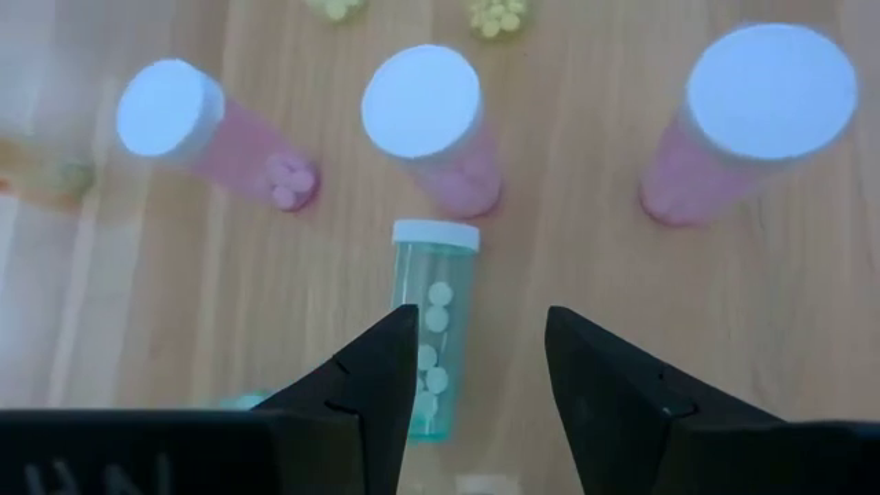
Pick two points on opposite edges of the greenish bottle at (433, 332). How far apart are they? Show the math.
Physical span: about 6.8 cm
Edges: (432, 442), (436, 222)
Span in pixels = sqrt((436 - 432)^2 + (442 - 222)^2) = 220 px
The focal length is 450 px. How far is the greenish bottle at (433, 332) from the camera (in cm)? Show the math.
Distance = focal length * physical span / span in pixels = 450 * 6.8 / 220 = 13.9 cm
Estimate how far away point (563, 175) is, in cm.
14.5
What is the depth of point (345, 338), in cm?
15.4
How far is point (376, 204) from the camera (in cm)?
16.0
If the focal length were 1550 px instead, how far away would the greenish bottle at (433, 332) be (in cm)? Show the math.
Distance = focal length * physical span / span in pixels = 1550 * 6.8 / 220 = 47.9 cm
